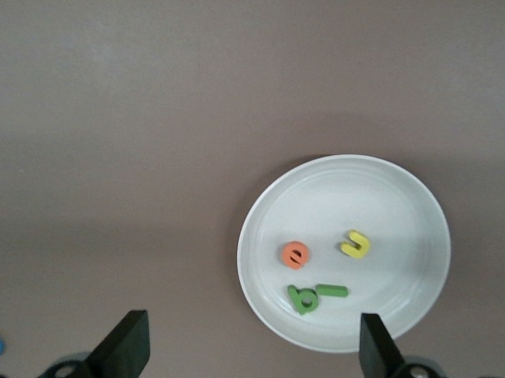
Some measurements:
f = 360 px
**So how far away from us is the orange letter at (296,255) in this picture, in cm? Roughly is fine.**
roughly 35cm

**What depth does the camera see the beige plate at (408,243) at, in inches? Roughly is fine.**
roughly 14in

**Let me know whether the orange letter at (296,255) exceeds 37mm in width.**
no

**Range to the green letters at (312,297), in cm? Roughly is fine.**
roughly 36cm

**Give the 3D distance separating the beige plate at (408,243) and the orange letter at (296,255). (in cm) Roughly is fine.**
roughly 11cm

